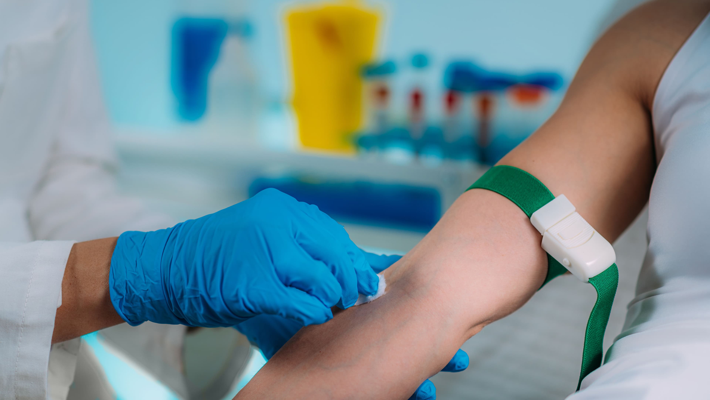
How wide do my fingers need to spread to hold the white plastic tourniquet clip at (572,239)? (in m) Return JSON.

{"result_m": 0.029}

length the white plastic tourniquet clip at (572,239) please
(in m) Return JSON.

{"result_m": 0.051}

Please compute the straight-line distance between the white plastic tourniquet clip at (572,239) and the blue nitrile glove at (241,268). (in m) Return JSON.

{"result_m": 0.189}

